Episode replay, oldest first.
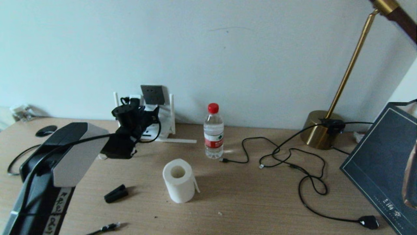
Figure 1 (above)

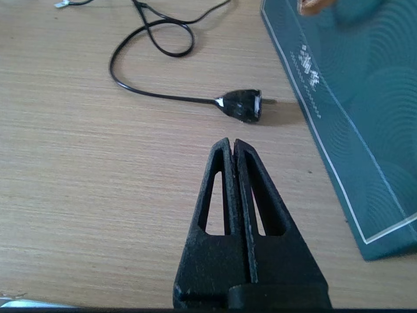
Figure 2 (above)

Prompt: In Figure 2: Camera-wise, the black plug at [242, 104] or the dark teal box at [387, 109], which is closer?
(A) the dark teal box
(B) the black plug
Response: (A) the dark teal box

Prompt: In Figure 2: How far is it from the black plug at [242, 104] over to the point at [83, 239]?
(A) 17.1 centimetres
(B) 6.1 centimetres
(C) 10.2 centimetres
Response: (A) 17.1 centimetres

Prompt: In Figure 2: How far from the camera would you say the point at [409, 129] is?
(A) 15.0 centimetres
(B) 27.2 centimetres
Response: (A) 15.0 centimetres

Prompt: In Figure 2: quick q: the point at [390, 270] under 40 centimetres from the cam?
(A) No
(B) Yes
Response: (B) Yes

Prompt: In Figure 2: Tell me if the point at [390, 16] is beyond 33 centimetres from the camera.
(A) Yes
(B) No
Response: (B) No

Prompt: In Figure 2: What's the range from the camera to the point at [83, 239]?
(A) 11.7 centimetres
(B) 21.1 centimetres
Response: (B) 21.1 centimetres

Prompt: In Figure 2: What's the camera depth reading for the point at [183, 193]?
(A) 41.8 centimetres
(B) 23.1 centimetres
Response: (B) 23.1 centimetres

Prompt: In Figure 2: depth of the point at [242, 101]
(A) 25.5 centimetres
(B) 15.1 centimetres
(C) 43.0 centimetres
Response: (A) 25.5 centimetres

